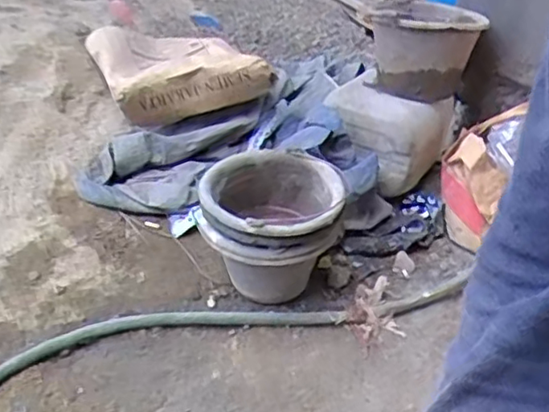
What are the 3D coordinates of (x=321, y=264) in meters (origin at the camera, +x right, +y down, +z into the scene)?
(0.101, 0.125, 1.343)

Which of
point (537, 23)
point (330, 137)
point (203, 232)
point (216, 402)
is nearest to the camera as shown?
point (216, 402)

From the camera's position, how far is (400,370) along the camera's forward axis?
3.769ft

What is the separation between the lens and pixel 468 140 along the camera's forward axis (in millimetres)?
1474

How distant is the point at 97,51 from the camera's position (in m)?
1.863

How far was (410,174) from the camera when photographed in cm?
154.3

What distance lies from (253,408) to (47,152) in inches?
34.49

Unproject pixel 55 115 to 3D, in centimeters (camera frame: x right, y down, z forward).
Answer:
(-56.9, -23.6, 165.4)

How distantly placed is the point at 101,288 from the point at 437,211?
79.0cm

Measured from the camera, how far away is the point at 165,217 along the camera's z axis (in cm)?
141.8

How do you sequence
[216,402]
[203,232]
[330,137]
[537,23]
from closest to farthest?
[216,402], [203,232], [330,137], [537,23]

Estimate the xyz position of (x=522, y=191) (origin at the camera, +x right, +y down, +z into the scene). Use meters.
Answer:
(0.112, -0.007, 0.278)

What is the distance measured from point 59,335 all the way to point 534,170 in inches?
42.27

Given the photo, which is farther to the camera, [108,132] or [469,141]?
[108,132]

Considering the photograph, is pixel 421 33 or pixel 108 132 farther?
pixel 108 132

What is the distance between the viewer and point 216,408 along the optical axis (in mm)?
1057

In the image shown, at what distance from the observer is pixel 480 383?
0.275 metres

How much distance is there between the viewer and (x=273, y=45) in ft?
8.711

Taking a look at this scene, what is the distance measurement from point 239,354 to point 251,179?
0.340 meters

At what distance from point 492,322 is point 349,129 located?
3.961ft

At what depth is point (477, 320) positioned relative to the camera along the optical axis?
0.290m

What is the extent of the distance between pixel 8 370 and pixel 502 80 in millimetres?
1392
